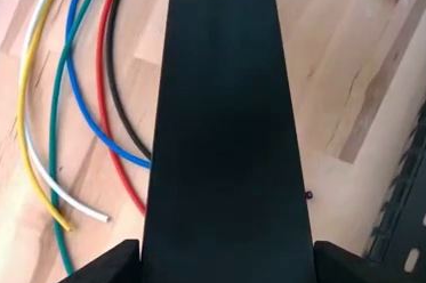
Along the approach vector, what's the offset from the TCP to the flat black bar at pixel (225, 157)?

1.4 cm

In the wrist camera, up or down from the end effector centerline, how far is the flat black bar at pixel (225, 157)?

2.7 cm up

